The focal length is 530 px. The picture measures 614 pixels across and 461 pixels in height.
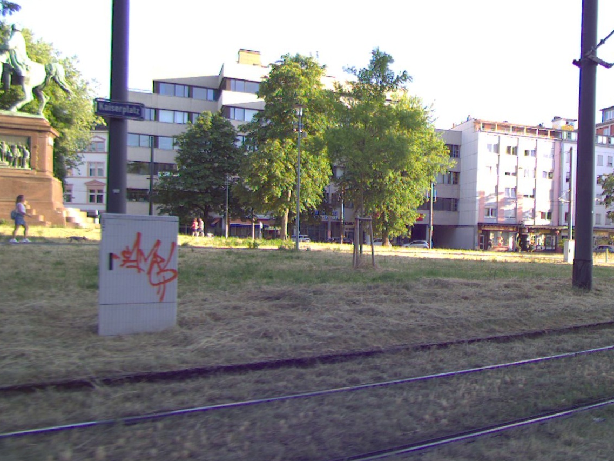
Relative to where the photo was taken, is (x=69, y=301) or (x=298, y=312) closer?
(x=298, y=312)

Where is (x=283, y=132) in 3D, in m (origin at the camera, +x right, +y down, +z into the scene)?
(-1.84, -7.85, 45.18)

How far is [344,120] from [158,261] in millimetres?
8909

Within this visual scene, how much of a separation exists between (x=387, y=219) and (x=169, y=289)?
48699mm

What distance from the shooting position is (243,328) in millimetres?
6438

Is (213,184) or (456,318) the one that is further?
(213,184)

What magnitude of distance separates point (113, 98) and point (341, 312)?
15.4ft

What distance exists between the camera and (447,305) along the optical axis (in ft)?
26.7

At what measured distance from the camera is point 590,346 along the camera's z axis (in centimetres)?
652

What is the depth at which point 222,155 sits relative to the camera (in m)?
61.0

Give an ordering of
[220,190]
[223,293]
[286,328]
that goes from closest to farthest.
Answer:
1. [286,328]
2. [223,293]
3. [220,190]

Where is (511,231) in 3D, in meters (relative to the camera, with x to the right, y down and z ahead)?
(30.09, 0.07, 75.04)

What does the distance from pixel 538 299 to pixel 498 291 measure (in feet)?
2.76

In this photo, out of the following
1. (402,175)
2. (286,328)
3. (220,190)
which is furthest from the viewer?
(220,190)

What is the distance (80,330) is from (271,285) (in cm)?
318

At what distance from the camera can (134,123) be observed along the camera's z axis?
868 centimetres

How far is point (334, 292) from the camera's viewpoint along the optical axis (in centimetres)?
857

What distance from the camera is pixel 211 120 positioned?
190ft

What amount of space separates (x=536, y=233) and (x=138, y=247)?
7807cm

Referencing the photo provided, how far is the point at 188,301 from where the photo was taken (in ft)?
25.5

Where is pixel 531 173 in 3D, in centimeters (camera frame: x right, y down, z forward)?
(3341, -817, 7571)

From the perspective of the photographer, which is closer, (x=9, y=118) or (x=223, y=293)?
(x=223, y=293)

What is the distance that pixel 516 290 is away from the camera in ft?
32.1
